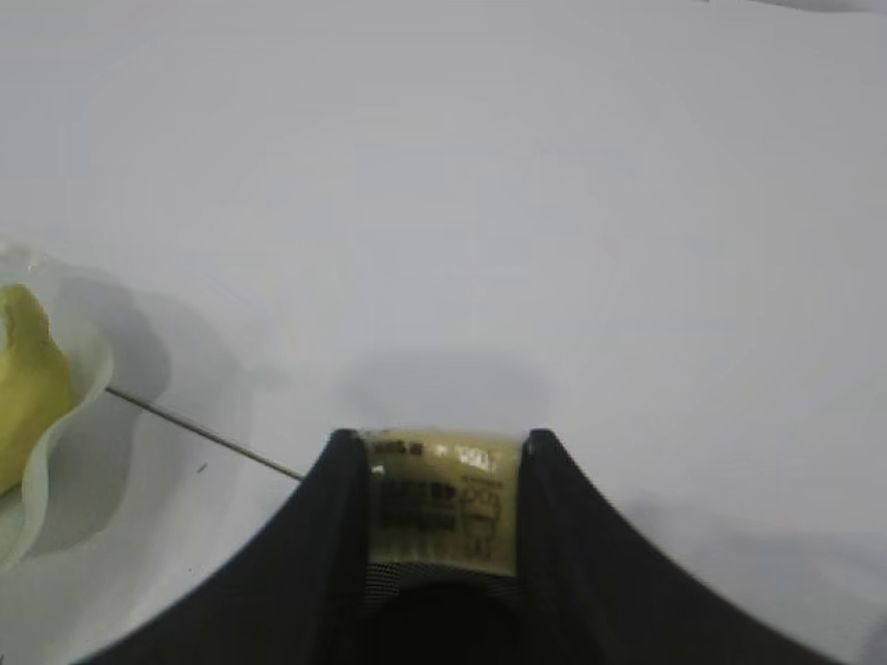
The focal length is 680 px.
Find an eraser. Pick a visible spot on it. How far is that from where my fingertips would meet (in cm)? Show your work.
Where the fingertips would meet: pixel (440, 448), depth ≈ 12.1 cm
Eraser: pixel (441, 506), depth ≈ 11.3 cm
Ahead = object depth - fingertip depth = 11.3 - 12.1 = -0.8 cm
Right of the fingertips ≈ 0.0 cm
Down from the fingertips ≈ 0.8 cm
Distance = √(ahead² + right² + down²) = √((-0.8)² + 0.0² + 0.8²) = 1.1 cm
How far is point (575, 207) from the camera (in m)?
0.416
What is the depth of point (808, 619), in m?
0.251
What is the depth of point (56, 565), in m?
0.269
